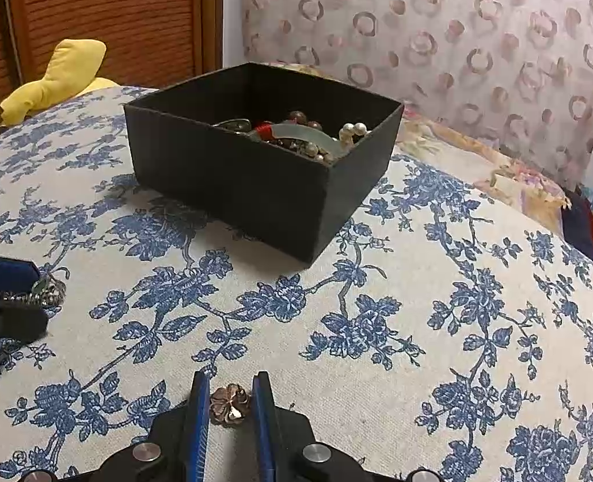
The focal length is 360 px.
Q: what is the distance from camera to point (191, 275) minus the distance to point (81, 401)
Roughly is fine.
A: 6 cm farther.
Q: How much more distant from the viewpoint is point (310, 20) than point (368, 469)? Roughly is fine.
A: 172 cm more distance.
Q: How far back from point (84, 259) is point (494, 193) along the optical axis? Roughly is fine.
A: 77 cm behind.
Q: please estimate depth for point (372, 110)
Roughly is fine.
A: It's 24 cm away.
